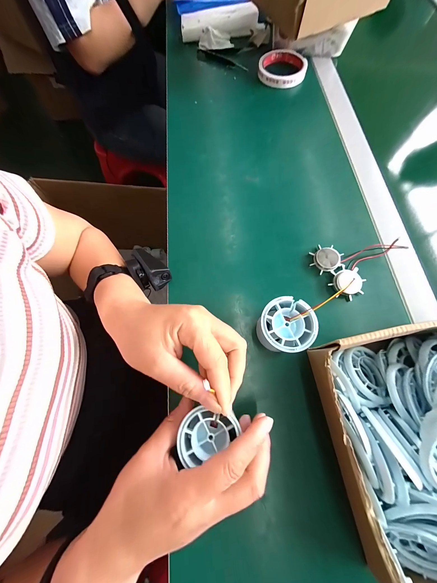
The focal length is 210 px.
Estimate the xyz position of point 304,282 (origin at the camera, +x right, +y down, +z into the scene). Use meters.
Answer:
(0.117, -0.012, 0.283)

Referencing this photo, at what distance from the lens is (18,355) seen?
0.548 ft

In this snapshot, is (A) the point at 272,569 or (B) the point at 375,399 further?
(A) the point at 272,569

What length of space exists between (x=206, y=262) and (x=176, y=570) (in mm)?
408

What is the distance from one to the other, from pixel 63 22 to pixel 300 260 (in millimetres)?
654

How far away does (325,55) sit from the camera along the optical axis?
1.397 feet

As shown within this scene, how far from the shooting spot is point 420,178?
0.845m

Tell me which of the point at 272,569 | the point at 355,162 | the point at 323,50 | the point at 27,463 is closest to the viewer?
the point at 27,463

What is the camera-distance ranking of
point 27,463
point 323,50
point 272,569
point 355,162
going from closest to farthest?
point 27,463 < point 272,569 < point 323,50 < point 355,162

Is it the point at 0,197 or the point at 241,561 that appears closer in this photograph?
the point at 0,197

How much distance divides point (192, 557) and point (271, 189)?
1.748 ft

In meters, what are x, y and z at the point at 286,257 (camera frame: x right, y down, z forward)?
(0.096, -0.048, 0.293)

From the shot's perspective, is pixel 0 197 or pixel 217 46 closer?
pixel 0 197

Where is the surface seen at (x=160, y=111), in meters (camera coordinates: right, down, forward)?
(-0.180, -0.556, 0.643)

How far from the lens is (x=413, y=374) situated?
19.7 cm

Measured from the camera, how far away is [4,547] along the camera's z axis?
162 mm

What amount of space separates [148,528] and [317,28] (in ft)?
2.161

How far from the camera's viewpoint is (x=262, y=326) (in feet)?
0.687

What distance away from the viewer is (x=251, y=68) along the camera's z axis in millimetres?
429

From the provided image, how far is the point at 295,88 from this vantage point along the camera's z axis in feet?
1.338

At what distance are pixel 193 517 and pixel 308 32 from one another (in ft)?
2.098

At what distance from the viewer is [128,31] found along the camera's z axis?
0.454 meters

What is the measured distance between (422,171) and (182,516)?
49.11 inches
